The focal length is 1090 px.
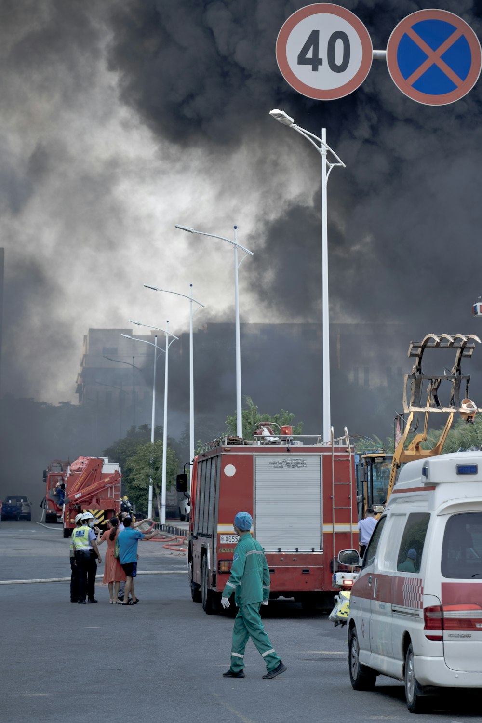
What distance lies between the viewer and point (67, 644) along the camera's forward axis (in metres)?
13.4

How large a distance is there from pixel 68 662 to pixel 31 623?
442 centimetres

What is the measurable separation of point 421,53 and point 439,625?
34.6ft

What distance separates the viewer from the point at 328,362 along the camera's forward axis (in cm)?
2542

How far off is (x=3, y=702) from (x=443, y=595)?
3.81 metres

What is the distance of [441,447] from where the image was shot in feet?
56.0

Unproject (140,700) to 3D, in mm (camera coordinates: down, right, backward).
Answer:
(2831, -840, -9070)

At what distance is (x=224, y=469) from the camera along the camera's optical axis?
678 inches

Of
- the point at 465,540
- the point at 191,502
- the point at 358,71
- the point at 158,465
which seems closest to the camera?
the point at 465,540

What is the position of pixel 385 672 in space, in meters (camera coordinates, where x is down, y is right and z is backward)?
(2.50, 1.17, -8.73)

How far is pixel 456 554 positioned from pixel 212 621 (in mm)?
9154

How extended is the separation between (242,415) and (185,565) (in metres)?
24.6

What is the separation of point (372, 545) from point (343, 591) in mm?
3472

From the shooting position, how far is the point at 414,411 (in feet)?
54.5

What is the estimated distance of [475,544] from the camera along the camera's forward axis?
26.1ft

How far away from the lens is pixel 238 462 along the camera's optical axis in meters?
17.2

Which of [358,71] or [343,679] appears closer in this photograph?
[343,679]

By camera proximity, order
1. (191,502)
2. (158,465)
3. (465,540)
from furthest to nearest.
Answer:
(158,465), (191,502), (465,540)

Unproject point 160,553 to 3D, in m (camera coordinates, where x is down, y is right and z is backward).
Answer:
(6.62, -2.77, -37.50)

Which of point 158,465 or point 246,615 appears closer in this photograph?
point 246,615

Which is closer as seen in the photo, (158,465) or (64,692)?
(64,692)

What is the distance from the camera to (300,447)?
1750cm

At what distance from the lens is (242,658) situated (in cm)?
1041
